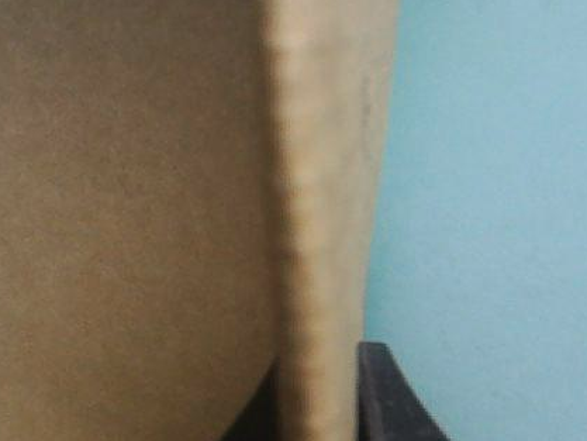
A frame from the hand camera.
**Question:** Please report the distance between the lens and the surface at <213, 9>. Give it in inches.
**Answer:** 6.0 inches

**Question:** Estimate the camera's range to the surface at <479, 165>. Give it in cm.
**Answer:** 32.6 centimetres

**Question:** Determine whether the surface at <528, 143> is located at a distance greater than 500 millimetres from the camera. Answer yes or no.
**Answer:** No

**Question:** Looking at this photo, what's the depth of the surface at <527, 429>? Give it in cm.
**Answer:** 28.9 centimetres

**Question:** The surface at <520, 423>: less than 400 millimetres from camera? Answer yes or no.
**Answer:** Yes

